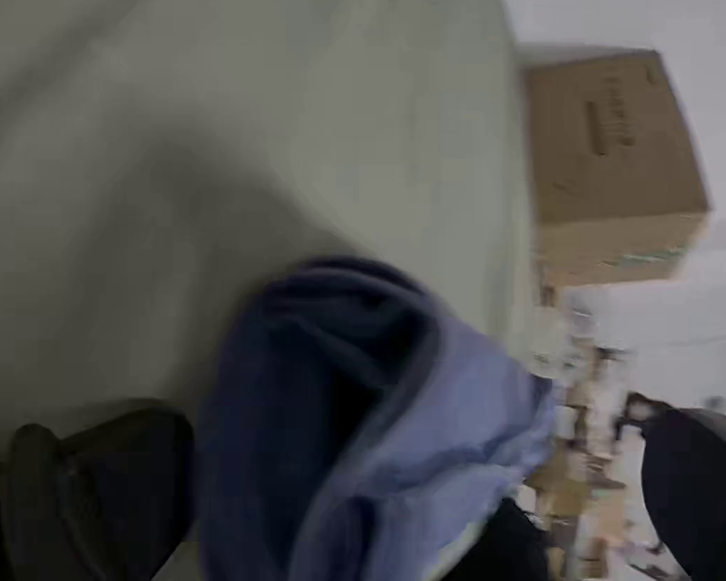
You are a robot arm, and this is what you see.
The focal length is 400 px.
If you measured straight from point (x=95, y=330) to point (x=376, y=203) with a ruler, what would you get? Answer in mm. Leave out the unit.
137
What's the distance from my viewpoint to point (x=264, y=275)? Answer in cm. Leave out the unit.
12.1
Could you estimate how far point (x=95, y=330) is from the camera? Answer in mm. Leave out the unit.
73
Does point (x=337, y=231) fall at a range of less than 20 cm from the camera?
yes
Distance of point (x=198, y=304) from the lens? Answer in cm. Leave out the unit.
9.8
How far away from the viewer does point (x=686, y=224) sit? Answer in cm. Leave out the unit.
79.1
